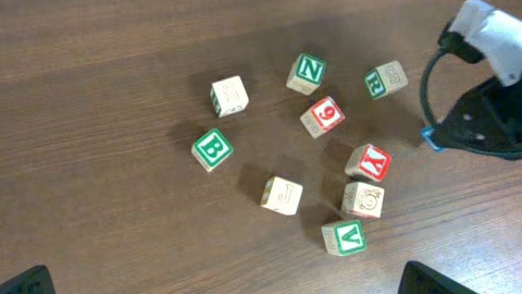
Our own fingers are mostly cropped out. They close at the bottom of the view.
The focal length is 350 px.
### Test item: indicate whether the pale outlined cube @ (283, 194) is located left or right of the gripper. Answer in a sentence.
For the pale outlined cube @ (283, 194), it's right.

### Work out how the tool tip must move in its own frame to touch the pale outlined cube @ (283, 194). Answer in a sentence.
It's 5.3 cm right, 11.5 cm down and 23.1 cm forward in the gripper's frame.

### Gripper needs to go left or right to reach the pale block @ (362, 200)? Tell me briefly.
Easy: right.

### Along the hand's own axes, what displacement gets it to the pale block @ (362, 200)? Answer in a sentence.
In the end effector's frame, the offset from the fingertips to the pale block @ (362, 200) is 13.7 cm right, 12.8 cm down and 23.8 cm forward.

